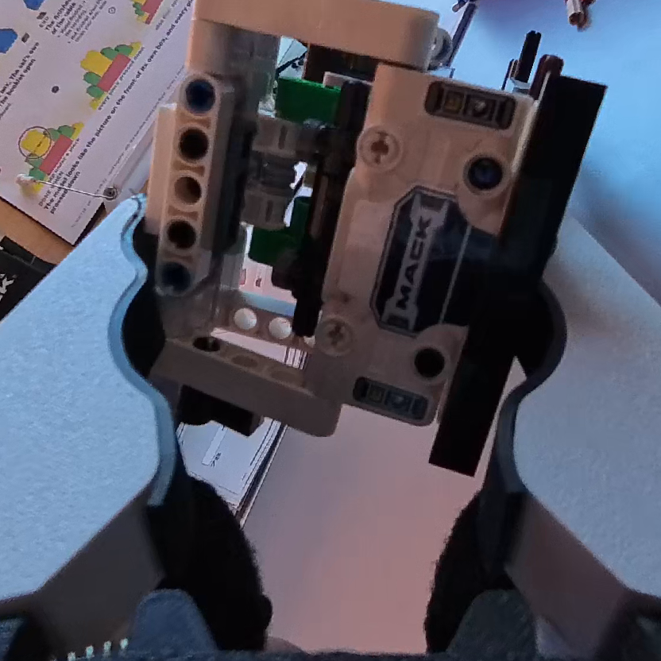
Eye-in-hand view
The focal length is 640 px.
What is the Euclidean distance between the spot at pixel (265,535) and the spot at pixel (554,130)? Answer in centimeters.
Best guess: 24.9 centimeters.

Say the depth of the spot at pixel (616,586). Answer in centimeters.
Estimated at 6.5 centimeters.

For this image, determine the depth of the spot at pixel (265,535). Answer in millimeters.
Roughly 298 millimeters from the viewpoint.

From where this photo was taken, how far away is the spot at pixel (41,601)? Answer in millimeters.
64 millimeters, roughly.

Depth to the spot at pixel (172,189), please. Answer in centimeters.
Around 10.7 centimeters.

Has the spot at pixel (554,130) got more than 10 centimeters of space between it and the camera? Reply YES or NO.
NO

